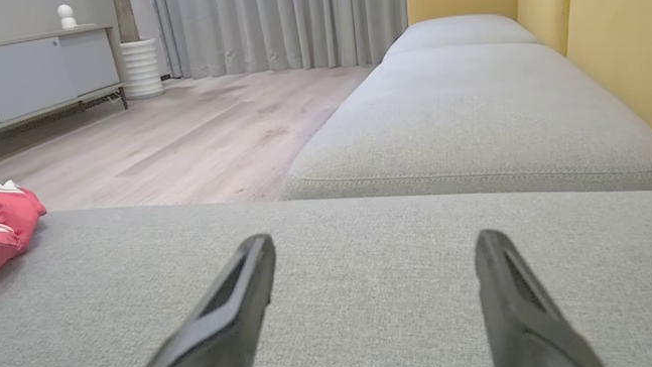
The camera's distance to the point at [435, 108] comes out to 0.81 m.
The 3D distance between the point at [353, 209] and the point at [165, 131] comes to 2.23 m.
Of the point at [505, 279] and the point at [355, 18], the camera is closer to the point at [505, 279].
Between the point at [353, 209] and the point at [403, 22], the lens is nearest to the point at [353, 209].
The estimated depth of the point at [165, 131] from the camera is 2.52 m.
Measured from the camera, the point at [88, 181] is 1.93 m away.
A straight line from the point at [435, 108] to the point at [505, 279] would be 0.75 m long.
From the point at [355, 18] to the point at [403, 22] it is 0.36 m.
